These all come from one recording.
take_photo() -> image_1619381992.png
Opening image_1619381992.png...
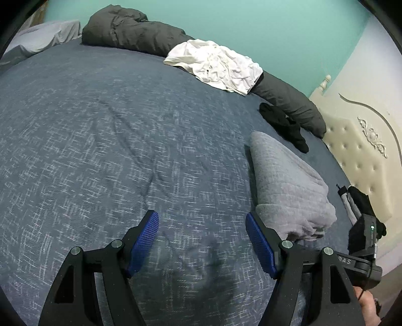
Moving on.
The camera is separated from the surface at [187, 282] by 13.5 centimetres.
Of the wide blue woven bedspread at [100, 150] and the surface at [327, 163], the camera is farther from the surface at [327, 163].
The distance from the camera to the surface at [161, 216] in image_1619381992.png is 17.4 centimetres.
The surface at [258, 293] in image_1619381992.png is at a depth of 15.0 centimetres.
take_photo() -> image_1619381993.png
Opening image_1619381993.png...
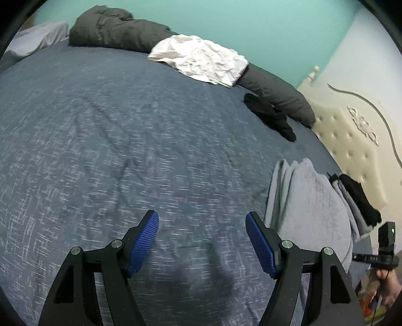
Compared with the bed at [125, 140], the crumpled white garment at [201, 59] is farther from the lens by 37.5 centimetres.
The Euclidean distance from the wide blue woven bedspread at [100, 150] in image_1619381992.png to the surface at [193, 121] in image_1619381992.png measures 20.1 centimetres.
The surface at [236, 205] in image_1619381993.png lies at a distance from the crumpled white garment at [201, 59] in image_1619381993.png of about 67.7 centimetres.
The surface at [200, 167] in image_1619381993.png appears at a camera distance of 25.7 centimetres.
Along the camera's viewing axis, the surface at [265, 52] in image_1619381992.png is 85.8 centimetres out.
